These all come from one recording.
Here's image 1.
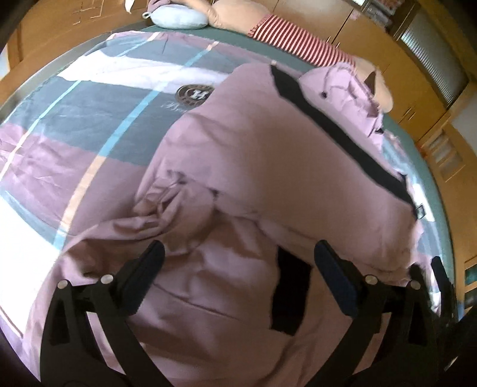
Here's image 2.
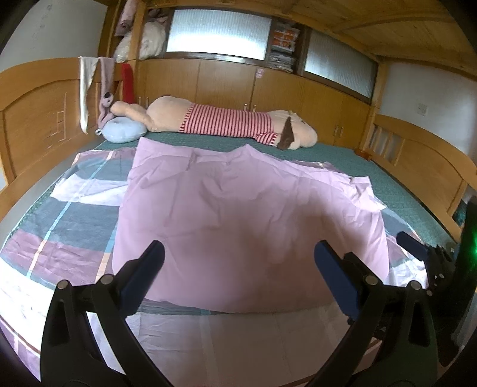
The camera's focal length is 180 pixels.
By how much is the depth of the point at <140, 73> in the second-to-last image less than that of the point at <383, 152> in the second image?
82.3 cm
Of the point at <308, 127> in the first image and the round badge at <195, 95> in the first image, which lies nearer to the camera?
the point at <308, 127> in the first image
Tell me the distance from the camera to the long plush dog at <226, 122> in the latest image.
99.3 cm
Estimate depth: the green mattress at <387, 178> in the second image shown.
97.9 cm
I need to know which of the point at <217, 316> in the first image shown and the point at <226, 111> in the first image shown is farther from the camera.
the point at <226, 111> in the first image shown
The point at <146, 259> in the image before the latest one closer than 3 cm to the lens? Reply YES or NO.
NO
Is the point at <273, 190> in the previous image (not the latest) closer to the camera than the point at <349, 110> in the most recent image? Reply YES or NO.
YES
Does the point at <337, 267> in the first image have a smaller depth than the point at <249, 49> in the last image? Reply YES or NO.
YES
